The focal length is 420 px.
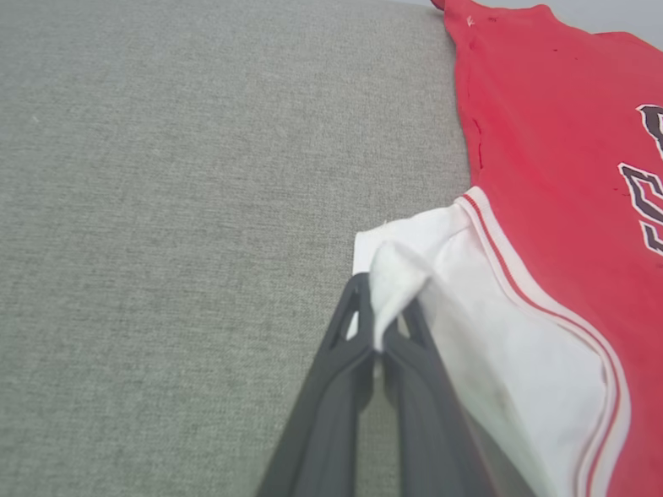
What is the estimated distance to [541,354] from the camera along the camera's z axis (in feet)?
0.48

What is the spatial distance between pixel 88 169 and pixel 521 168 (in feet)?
0.72

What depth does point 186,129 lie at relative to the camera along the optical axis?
0.23 metres

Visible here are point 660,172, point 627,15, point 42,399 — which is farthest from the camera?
point 627,15

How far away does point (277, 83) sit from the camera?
0.26 meters

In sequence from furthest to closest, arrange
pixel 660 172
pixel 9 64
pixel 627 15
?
1. pixel 627 15
2. pixel 9 64
3. pixel 660 172

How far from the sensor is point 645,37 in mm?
549

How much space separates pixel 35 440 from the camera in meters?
0.15

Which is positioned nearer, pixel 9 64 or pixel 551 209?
pixel 551 209

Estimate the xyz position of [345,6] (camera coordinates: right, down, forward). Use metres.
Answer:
(0.011, -0.209, 0.357)

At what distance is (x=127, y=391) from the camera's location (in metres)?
0.15

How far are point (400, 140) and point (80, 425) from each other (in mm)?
192

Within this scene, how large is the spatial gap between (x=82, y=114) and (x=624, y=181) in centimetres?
30.4

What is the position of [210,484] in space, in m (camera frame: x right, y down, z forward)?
(-0.040, 0.078, 0.140)

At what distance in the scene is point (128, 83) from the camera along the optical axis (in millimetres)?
254

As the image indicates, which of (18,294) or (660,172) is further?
(660,172)

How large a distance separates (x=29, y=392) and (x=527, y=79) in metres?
0.33

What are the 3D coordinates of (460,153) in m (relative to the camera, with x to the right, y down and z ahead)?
(0.073, -0.055, 0.229)

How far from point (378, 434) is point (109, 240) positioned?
13.7 centimetres

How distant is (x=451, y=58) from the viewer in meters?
0.30

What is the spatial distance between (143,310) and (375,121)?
156 millimetres

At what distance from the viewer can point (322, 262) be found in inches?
7.20

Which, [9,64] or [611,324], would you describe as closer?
[611,324]
